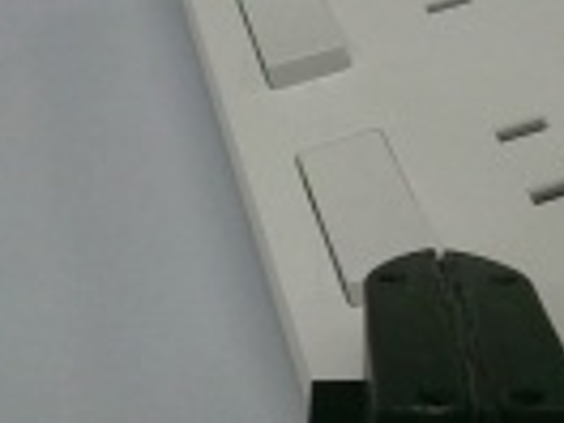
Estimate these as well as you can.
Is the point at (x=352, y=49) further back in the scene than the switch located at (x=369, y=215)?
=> Yes.
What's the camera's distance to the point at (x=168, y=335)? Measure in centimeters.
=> Looks like 16 centimeters.
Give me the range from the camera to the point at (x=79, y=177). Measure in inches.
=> It's 7 inches away.
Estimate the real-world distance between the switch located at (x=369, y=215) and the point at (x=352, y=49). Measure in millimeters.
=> ~36 millimeters
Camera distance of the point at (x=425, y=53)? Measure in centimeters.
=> 15 centimeters.
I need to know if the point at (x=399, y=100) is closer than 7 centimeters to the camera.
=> No.
